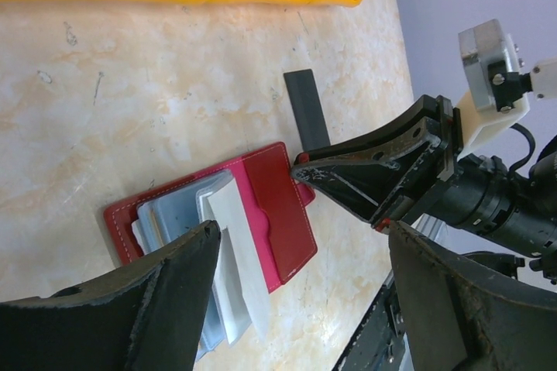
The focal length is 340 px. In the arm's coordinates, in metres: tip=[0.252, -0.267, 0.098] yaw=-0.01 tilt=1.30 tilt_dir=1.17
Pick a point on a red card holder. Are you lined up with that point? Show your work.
Red card holder: at (276, 198)
Where the gripper would land, going straight down: (184, 237)
Offset right in the image ≈ 0.074 m
Offset up in the image ≈ 0.035 m
Image right, in the arm's axes = (cos(yaw), sin(yaw)) = (cos(-0.01), sin(-0.01)) = (1.000, -0.010)
Image up, in the arm's axes = (-sin(yaw), cos(yaw)) = (0.010, 1.000)
Move = offset right * image right + offset up * image up = 0.074 * (1.000, -0.010) + 0.035 * (0.010, 1.000) = (0.074, 0.034) m
Target = tip + move = (0.252, -0.267) + (0.074, 0.034) = (0.326, -0.233) m
Distance to move = sqrt(0.074^2 + 0.034^2) = 0.081 m
Lined up (within 0.02 m)? 0.081 >= 0.02, so no
